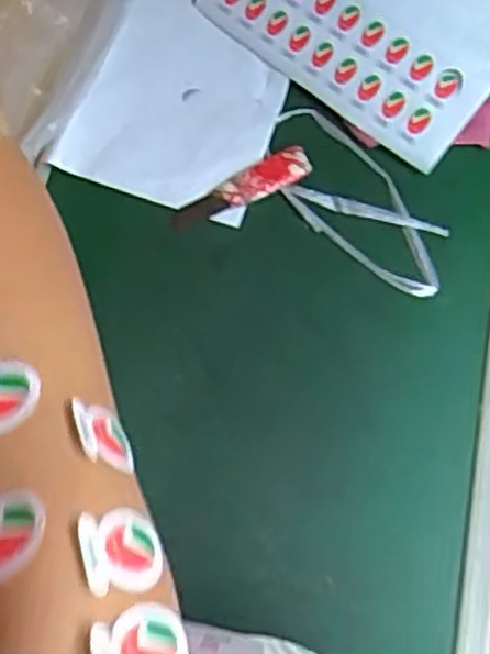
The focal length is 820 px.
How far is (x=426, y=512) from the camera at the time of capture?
0.52 meters

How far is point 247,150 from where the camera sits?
1.962 ft

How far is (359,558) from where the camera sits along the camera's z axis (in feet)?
1.66

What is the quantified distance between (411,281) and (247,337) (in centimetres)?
12.0

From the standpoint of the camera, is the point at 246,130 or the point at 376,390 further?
the point at 246,130

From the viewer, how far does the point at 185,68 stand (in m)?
0.61

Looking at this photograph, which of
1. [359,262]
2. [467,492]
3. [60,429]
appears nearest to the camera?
[60,429]

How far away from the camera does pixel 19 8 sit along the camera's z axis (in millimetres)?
524

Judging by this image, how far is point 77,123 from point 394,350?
277 millimetres

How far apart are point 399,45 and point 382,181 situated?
10.0 cm

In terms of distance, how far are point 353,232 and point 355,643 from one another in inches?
10.29

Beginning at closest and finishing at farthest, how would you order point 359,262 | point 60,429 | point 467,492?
point 60,429 < point 467,492 < point 359,262

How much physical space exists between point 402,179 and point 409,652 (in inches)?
12.27

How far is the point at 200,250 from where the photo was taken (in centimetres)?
57.8

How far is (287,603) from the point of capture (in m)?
0.49

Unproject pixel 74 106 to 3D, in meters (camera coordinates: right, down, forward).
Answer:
(-0.125, -0.161, 0.584)

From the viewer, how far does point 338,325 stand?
56.3cm

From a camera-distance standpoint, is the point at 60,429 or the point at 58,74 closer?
the point at 60,429

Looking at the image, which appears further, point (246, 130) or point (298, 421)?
point (246, 130)

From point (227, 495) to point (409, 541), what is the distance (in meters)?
0.11

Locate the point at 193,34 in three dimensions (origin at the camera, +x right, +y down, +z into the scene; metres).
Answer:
(-0.041, -0.231, 0.627)

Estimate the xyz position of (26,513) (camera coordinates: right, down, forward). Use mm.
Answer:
(-58, 49, 224)

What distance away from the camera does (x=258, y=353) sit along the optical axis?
55.8cm
